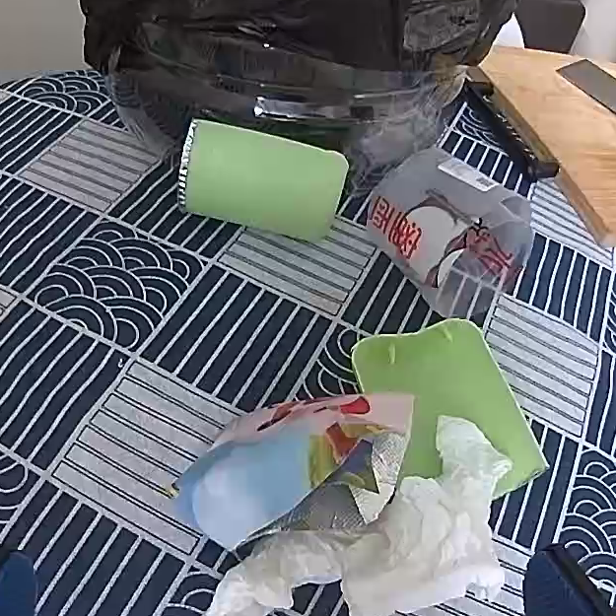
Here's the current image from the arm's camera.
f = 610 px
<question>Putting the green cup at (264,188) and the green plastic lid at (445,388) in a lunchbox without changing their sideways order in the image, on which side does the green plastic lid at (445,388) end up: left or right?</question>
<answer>right</answer>
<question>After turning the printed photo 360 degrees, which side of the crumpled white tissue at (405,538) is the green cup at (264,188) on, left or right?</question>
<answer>left</answer>
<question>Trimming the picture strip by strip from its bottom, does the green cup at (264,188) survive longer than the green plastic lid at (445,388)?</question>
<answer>yes</answer>
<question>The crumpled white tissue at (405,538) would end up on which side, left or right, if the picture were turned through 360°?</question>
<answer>right</answer>
